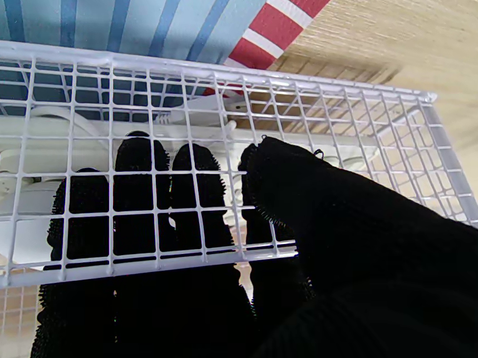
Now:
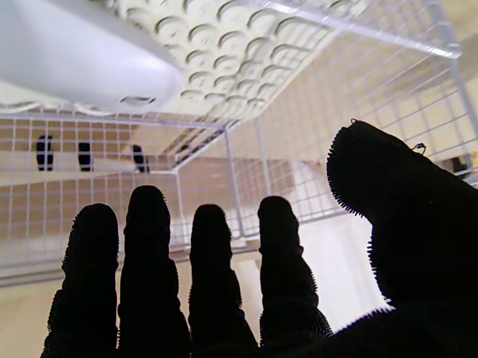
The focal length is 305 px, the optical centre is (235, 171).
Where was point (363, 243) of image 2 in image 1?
hidden
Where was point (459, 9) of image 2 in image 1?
out of view
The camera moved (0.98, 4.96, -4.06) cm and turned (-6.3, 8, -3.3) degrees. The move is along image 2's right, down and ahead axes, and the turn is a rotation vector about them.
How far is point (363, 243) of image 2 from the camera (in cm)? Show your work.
Match in image 1: hidden, so can't triangulate
Depth by eye ≈ 74.2 cm
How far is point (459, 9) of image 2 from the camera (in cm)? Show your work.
Match in image 1: out of view, so can't triangulate
Depth by eye ≈ 24.7 cm
